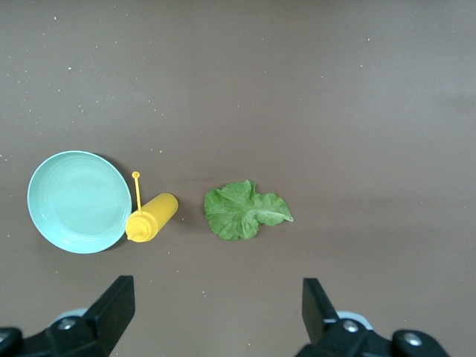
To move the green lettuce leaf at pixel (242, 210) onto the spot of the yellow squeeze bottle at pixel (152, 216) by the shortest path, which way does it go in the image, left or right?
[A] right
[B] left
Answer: [B]
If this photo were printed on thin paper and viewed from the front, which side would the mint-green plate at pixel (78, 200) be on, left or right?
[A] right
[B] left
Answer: [B]
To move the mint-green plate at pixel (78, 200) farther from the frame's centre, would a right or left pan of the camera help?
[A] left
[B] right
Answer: [B]
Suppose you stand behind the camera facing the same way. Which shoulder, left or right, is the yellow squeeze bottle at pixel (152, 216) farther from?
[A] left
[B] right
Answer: [B]
